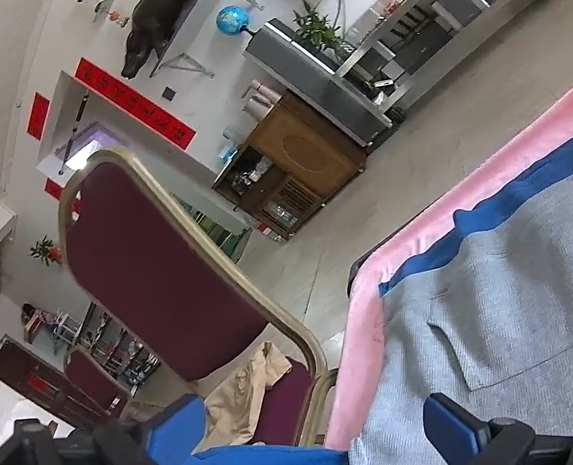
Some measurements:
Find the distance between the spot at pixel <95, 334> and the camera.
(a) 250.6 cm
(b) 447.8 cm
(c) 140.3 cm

b

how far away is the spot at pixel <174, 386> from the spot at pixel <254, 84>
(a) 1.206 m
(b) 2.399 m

b

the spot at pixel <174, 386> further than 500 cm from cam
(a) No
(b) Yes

a

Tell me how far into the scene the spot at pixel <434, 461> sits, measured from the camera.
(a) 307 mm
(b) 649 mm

a

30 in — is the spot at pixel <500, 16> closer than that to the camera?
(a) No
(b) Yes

a

